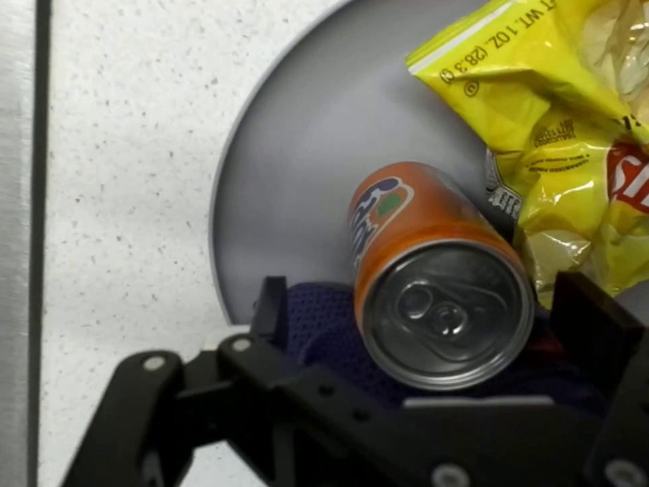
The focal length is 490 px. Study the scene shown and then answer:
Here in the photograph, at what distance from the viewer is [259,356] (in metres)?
0.109

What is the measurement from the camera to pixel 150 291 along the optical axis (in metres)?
0.270

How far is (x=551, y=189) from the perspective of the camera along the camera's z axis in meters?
0.213

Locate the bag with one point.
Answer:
[587,153]

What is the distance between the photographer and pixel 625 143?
0.201 metres

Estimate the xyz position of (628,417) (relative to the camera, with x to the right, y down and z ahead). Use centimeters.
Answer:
(4.9, 2.8, 8.0)

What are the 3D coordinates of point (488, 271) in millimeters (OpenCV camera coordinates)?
(50, 9, 151)

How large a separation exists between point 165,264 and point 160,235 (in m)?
0.016

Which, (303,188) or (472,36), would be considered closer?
(472,36)

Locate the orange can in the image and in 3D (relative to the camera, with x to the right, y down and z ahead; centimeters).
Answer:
[439, 273], at (3.5, 0.9, 15.2)

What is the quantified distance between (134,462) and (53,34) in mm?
212

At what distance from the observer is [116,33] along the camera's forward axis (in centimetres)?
22.1

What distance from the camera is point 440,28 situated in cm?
21.8

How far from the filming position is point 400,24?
0.708 feet

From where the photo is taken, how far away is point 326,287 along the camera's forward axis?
24.9 centimetres

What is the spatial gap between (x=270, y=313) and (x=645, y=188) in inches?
6.79

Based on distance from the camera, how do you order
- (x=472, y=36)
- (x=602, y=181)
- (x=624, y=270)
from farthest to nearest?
(x=624, y=270)
(x=602, y=181)
(x=472, y=36)

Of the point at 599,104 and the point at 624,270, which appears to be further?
the point at 624,270

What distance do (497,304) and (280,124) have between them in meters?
0.131
